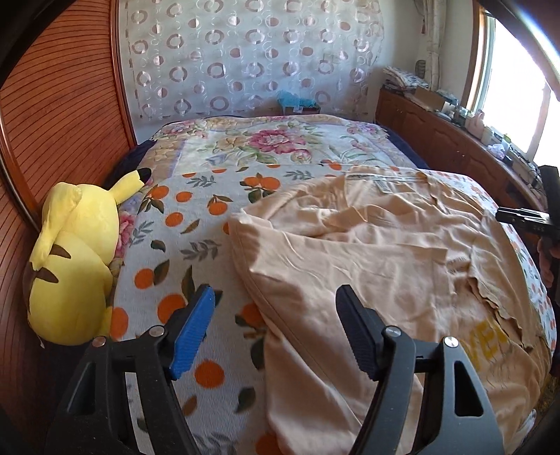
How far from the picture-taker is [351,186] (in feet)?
0.79

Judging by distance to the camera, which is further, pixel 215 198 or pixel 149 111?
pixel 149 111

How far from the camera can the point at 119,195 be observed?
1.393 feet

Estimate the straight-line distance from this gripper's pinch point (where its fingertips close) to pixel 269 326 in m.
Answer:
0.02

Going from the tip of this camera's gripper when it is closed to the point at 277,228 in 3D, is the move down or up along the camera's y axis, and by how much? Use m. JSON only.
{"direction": "up", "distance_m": 0.041}

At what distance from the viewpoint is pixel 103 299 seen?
0.32m

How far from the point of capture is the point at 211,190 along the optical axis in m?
0.23

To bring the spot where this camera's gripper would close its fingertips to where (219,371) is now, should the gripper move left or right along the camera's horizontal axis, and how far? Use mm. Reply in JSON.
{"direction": "left", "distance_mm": 36}

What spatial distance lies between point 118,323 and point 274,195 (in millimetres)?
186

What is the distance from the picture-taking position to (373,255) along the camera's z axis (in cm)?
17.2

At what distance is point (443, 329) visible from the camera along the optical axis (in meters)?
0.12

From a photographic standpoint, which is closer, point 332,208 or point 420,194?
point 332,208

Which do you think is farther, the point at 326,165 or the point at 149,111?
the point at 149,111

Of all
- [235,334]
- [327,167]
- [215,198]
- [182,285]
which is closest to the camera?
[235,334]

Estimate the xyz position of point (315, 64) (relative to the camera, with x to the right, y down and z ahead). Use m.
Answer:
(0.342, -1.439, 1.376)

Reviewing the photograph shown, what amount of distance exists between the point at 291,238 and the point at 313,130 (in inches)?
40.89

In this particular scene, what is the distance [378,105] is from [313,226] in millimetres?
2164

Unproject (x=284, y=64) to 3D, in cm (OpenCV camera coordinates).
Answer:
(7.4, -140.2, 137.3)

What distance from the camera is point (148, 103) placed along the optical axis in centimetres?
135.8

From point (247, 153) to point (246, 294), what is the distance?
76.0 cm

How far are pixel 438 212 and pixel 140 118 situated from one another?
82.84 inches

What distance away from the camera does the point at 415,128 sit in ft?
4.32

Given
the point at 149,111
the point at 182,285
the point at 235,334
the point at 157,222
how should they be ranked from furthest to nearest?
the point at 149,111, the point at 157,222, the point at 182,285, the point at 235,334

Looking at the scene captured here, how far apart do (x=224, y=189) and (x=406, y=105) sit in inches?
75.08

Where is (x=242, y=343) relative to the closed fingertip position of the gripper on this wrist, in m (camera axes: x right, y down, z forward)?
(-0.022, 0.037, 0.002)

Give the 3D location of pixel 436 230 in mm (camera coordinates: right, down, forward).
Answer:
(189, -7, 204)

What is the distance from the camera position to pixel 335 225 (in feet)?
0.63
